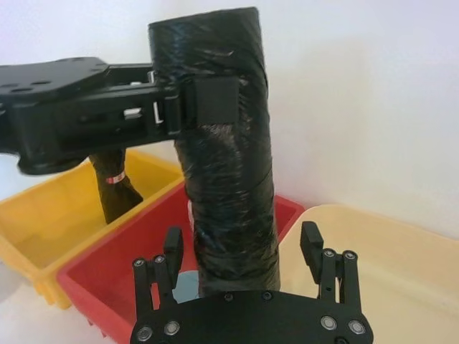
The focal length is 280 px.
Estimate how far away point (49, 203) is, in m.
0.432
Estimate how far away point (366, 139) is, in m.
0.311
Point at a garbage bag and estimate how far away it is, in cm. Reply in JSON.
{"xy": [225, 158], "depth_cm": 14.1}
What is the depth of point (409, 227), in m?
0.324
